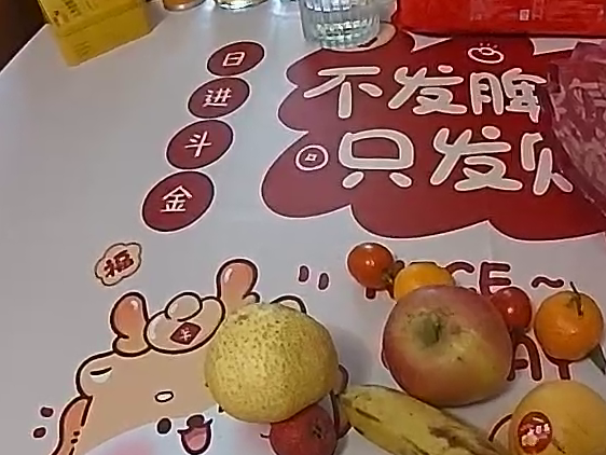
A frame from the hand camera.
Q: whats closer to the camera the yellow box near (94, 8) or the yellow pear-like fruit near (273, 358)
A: the yellow pear-like fruit
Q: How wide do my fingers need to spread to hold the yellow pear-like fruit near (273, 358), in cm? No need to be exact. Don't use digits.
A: six centimetres
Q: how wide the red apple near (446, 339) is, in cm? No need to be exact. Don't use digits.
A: six centimetres
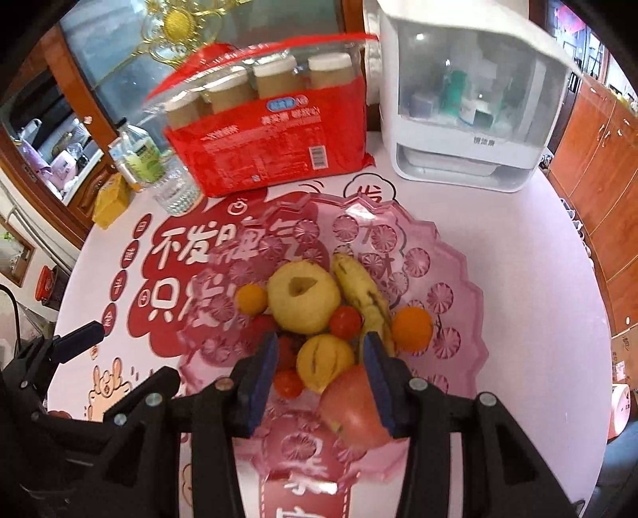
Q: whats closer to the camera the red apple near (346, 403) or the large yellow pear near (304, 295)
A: the red apple
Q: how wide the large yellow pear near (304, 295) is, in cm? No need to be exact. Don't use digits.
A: seven centimetres
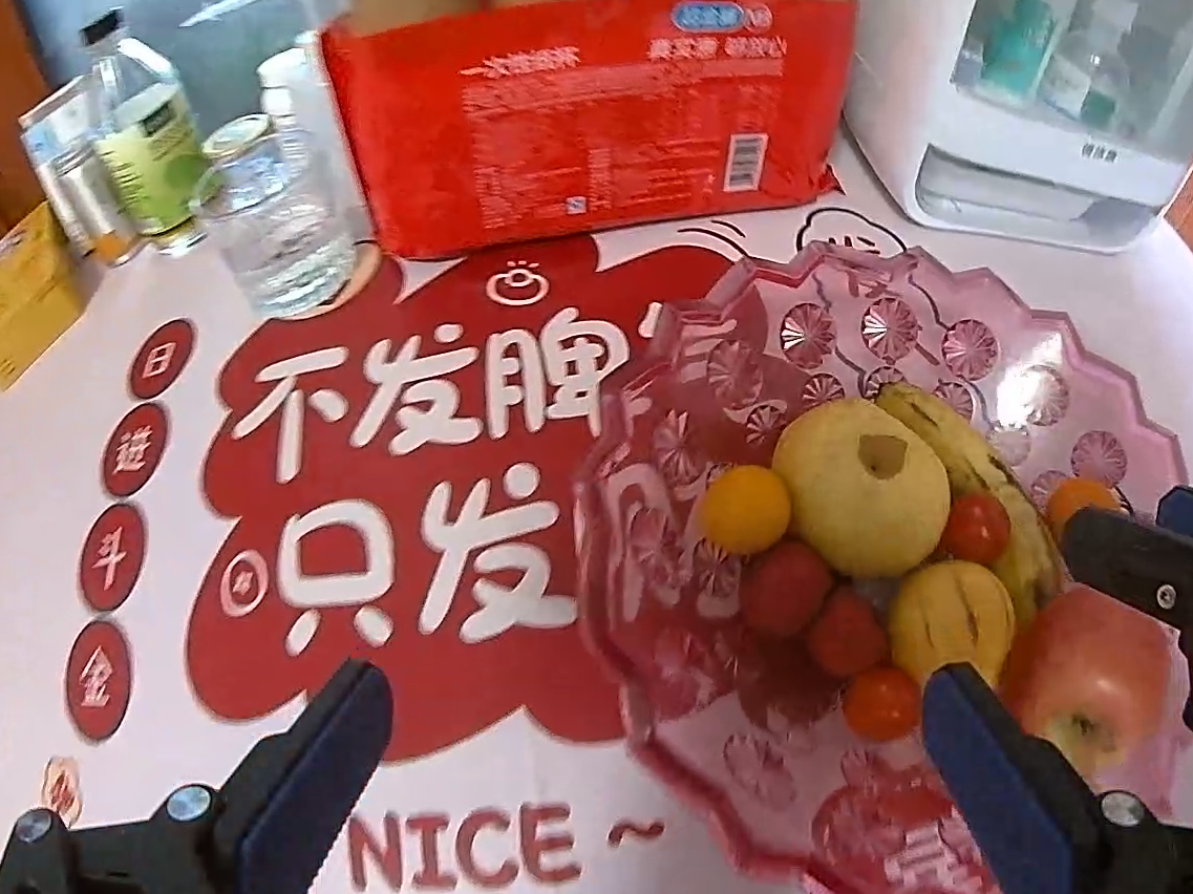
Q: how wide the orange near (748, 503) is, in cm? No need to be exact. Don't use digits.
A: three centimetres
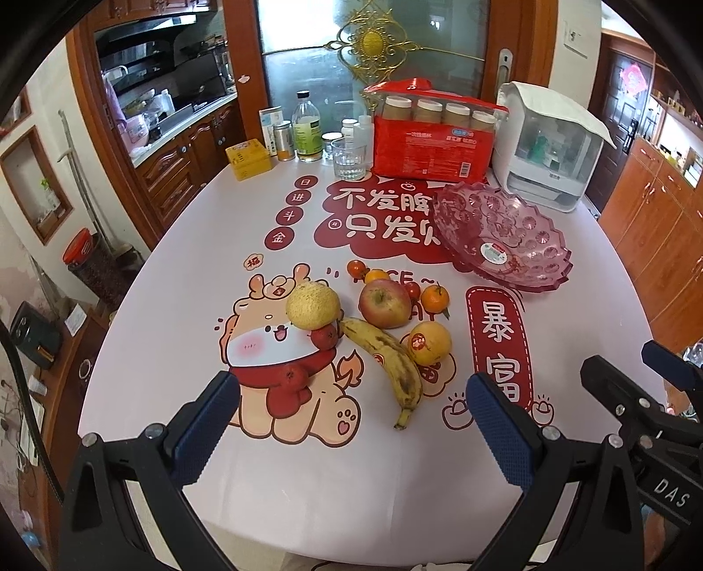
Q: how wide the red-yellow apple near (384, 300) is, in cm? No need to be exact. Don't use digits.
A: six centimetres
